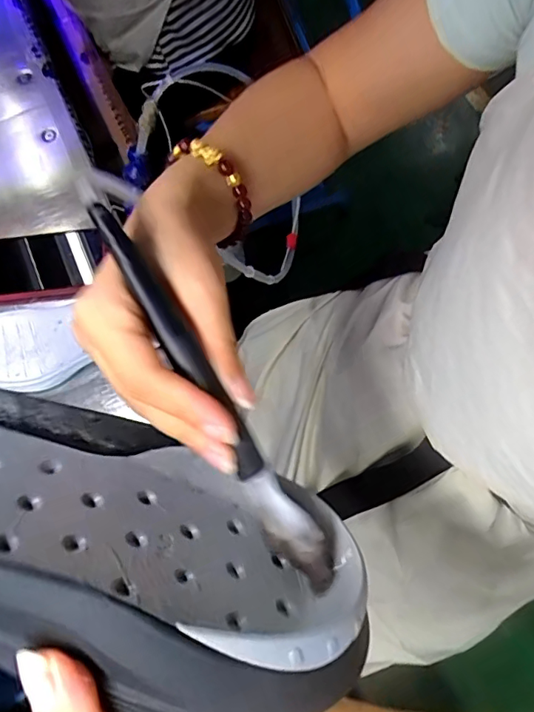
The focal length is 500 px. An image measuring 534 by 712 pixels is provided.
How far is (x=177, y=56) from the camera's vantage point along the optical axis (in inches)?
29.04

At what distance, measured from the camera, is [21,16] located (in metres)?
0.655

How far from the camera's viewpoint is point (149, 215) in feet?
0.769

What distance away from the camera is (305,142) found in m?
0.312

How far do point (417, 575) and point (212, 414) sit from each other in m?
0.329

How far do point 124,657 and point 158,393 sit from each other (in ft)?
0.284

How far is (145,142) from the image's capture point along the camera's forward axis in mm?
458

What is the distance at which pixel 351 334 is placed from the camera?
1.429 feet

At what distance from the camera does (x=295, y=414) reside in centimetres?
52.9

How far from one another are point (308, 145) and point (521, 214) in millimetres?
164

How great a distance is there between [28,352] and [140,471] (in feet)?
1.188

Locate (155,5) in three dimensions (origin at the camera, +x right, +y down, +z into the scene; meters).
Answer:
(-0.144, -0.452, 0.643)

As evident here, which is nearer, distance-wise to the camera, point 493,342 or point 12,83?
point 493,342

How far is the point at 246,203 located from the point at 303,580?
19.4cm

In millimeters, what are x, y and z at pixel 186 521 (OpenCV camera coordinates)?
(-35, 72, 216)

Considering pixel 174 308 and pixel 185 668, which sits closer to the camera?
pixel 185 668

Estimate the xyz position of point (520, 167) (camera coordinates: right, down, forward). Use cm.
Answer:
(9.9, -7.3, 19.5)

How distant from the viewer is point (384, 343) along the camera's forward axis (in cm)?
39.1

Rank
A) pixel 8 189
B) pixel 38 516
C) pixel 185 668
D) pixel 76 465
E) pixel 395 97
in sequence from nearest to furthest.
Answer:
1. pixel 185 668
2. pixel 38 516
3. pixel 76 465
4. pixel 395 97
5. pixel 8 189

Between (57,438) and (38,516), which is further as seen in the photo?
(57,438)

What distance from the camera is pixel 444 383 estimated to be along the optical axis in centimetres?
28.2

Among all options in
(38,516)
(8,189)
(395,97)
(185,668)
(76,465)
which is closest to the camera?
(185,668)

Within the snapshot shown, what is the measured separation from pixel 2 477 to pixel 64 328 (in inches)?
14.53
